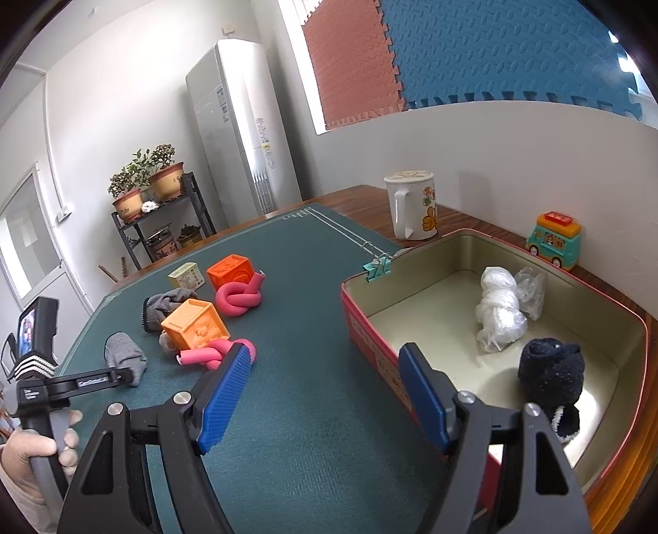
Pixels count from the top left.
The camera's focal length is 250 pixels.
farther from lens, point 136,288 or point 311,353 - Point 136,288
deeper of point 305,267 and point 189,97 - Point 189,97
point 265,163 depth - 1.272m
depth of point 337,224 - 0.531m
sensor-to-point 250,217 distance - 1.432m
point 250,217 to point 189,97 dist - 1.126m
